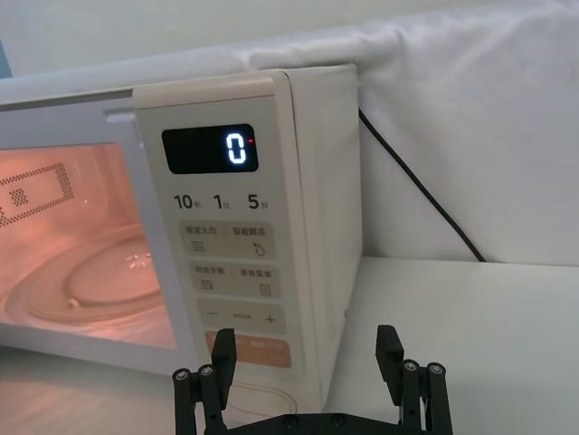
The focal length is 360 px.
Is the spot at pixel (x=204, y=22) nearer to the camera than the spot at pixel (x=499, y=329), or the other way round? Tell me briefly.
Going with the spot at pixel (x=499, y=329).
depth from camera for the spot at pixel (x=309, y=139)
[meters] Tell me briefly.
0.203 metres, roughly.
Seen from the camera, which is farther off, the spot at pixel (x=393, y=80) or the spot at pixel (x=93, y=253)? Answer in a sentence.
I think the spot at pixel (x=93, y=253).
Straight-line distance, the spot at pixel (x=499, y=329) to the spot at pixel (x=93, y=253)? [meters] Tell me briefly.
0.509 metres
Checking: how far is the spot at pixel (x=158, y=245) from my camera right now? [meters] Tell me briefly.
0.219 metres or so.
